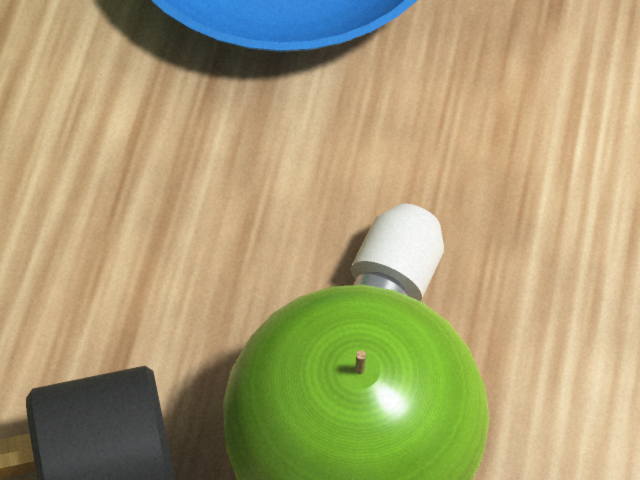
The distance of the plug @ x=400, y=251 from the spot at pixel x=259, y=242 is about 5.2 centimetres.
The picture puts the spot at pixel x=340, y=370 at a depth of 45.0 centimetres.
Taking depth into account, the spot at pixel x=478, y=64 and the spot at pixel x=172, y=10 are 10.5 centimetres apart.
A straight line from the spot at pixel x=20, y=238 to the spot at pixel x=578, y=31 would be 20.1 centimetres long.
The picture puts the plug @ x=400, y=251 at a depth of 51.6 centimetres.
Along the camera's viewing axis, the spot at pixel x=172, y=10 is 55.3 centimetres out.
